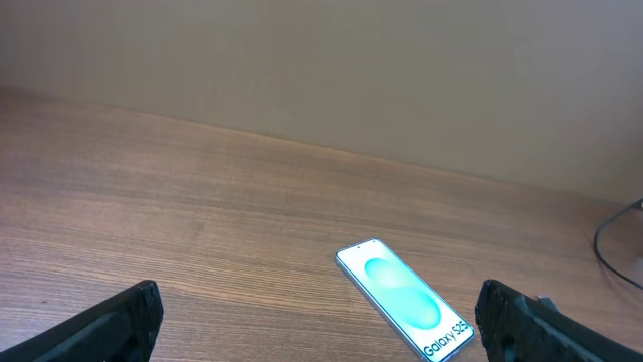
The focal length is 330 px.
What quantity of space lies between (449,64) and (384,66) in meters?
0.112

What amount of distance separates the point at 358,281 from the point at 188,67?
1.472 feet

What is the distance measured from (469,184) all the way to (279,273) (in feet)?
1.476

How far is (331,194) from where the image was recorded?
0.484m

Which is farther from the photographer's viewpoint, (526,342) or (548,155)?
(548,155)

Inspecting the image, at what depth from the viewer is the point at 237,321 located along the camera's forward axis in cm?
27.3

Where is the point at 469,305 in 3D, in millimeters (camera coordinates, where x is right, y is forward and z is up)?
(159, 349, -133)

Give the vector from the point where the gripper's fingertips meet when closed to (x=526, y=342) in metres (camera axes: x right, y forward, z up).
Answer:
(0.048, -0.021, -0.003)

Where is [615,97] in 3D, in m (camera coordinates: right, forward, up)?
(0.537, 0.591, 0.156)

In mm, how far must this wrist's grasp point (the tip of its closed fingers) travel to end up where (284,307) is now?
219

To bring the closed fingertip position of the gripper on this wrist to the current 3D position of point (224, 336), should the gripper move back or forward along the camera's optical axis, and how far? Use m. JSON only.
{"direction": "forward", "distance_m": 0.164}

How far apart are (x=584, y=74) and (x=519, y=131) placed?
0.438 ft

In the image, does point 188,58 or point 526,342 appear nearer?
point 526,342

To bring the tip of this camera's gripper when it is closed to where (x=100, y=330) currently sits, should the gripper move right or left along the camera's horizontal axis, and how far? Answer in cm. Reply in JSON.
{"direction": "left", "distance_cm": 4.7}

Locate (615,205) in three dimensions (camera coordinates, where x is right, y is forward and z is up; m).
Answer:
(0.638, 0.702, -0.051)

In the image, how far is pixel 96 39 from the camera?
52.1cm

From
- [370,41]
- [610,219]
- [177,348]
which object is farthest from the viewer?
[610,219]

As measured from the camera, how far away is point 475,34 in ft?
1.737

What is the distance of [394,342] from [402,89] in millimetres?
426

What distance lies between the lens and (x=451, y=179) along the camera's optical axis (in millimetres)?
631

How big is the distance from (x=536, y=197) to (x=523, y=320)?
68.5 centimetres

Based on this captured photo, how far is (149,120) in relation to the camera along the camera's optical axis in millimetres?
562

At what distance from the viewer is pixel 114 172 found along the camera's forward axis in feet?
1.352

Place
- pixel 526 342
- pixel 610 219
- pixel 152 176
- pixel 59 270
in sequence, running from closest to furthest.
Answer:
pixel 526 342 → pixel 59 270 → pixel 152 176 → pixel 610 219

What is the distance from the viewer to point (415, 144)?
0.633 m

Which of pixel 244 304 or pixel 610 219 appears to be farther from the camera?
pixel 610 219

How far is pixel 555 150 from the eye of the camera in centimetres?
64.6
